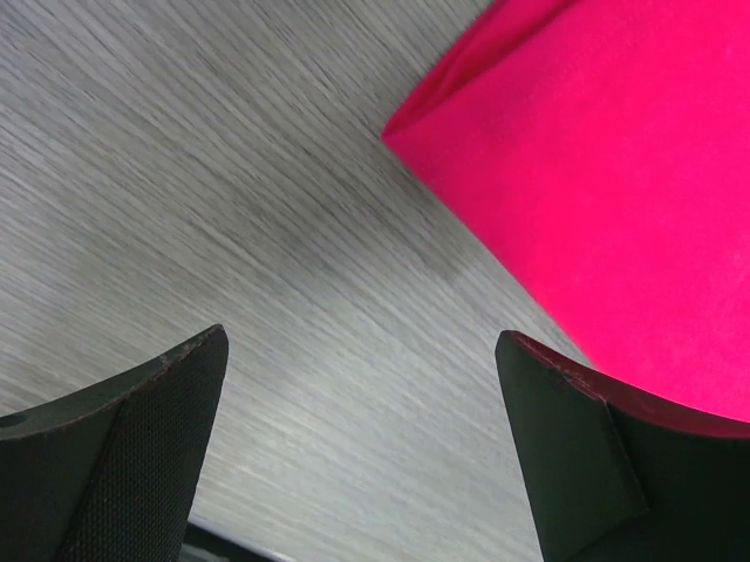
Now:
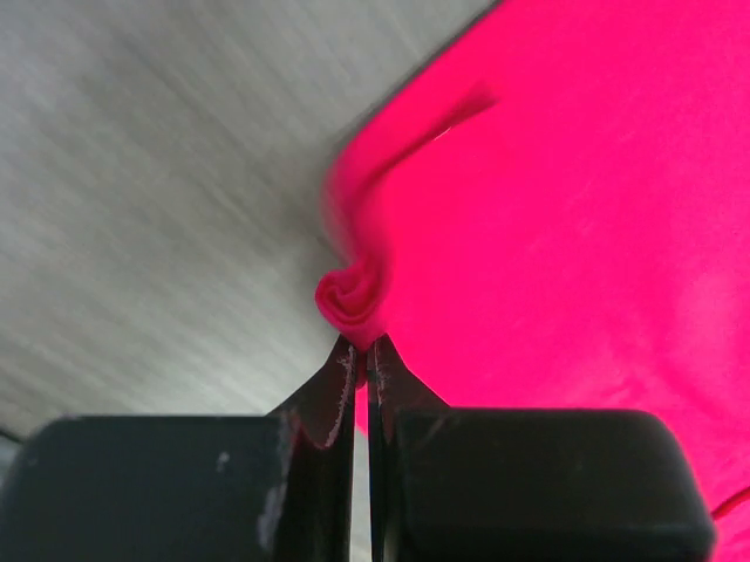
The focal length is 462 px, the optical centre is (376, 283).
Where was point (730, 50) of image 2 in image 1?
out of view
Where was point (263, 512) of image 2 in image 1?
on the gripper
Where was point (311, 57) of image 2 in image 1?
[285, 76]
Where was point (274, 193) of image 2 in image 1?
[267, 223]
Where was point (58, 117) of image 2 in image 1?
[46, 171]
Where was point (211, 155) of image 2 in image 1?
[196, 191]
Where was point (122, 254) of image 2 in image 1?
[127, 294]
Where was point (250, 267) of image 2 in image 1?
[253, 298]
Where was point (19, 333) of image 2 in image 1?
[50, 368]
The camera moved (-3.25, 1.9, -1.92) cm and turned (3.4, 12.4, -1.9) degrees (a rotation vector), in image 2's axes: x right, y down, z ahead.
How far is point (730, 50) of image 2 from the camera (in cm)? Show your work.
Match in image 1: out of view, so can't triangulate
Estimated depth ≈ 18.8 cm
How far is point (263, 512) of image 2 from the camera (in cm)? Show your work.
Match in image 1: it moves with the camera, so can't triangulate
Estimated depth ≈ 3.1 cm
